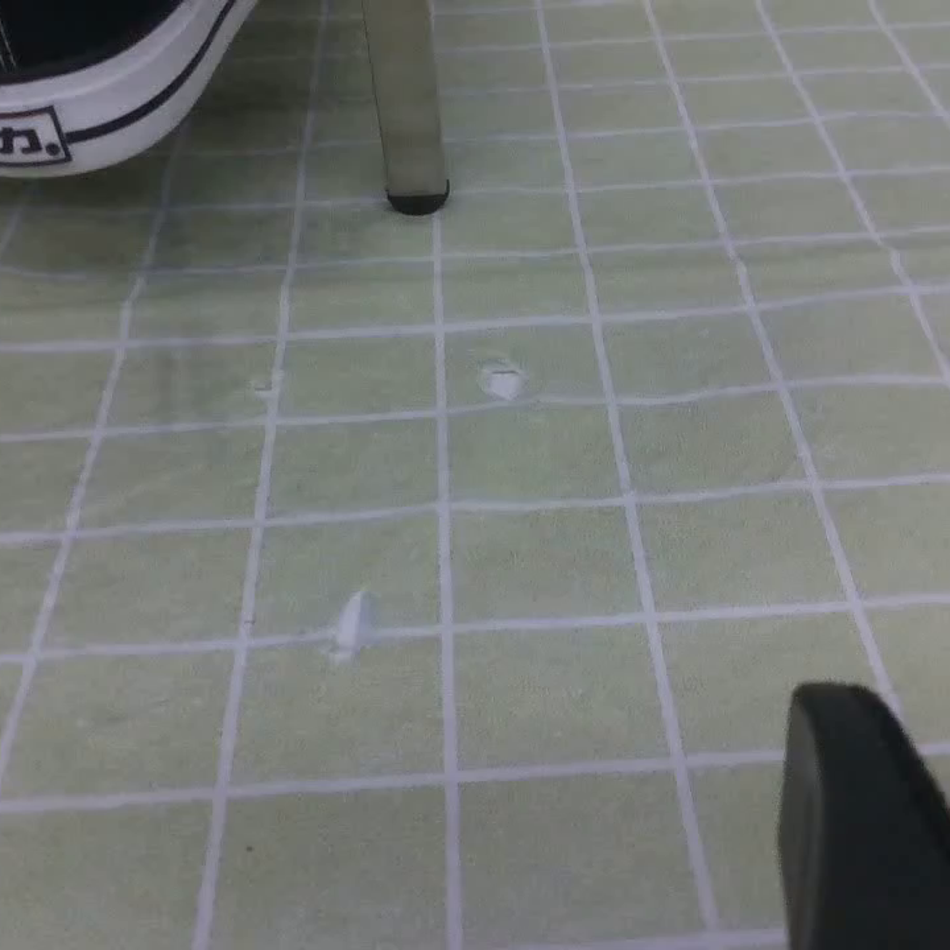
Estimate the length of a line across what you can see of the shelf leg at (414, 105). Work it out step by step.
True size: about 2.1 cm
Edges: (376, 109), (440, 103)
Size in pixels = sqrt((440 - 376)^2 + (109 - 103)^2) = 64 px
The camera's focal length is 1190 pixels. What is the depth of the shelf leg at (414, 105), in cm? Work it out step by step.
Distance = focal length * true size / size in pixels = 1190 * 2.1 / 64 = 39.0 cm
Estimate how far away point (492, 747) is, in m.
0.258
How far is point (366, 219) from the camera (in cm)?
41.4
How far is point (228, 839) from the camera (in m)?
0.247
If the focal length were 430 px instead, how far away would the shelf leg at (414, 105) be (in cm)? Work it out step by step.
Distance = focal length * true size / size in pixels = 430 * 2.1 / 64 = 14.1 cm
